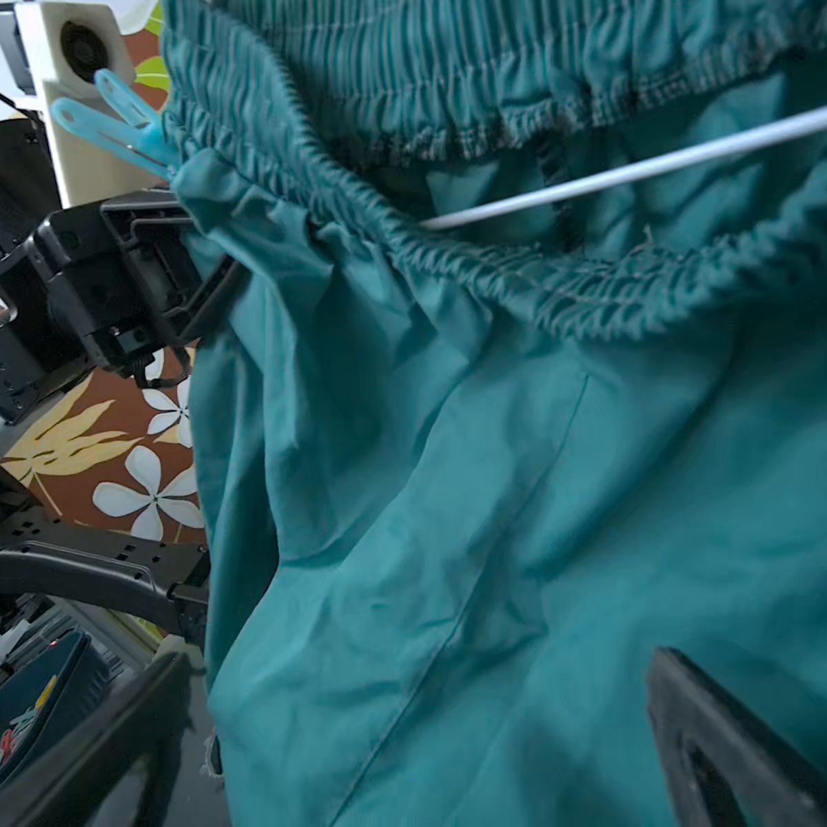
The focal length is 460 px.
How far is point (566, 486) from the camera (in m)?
0.129
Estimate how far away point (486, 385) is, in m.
0.145
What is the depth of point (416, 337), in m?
0.158
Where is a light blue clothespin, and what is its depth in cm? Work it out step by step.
Pixel: (131, 139)
Opposite edges: (107, 151), (137, 94)
Span in the image = √((137 − 107)² + (151 − 94)²) = 64 px
True span ≈ 2.6 cm
Distance = focal length × true span ÷ span in the image = 460 × 2.6 ÷ 64 = 18.7 cm
